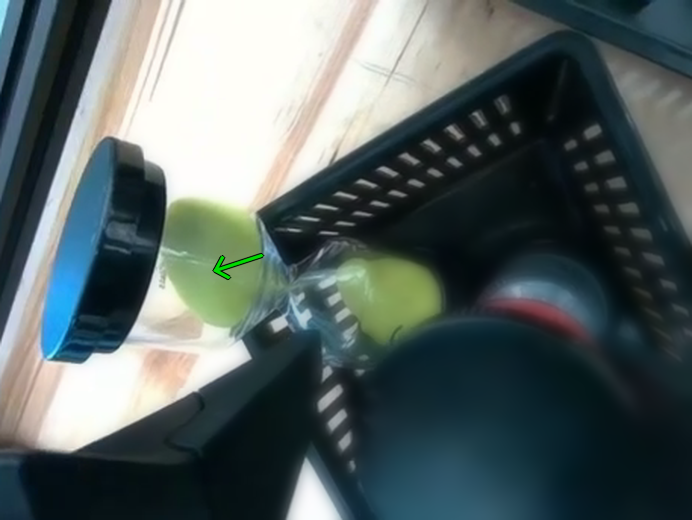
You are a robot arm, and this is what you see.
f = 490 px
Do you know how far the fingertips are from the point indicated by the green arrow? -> 2.2 inches.
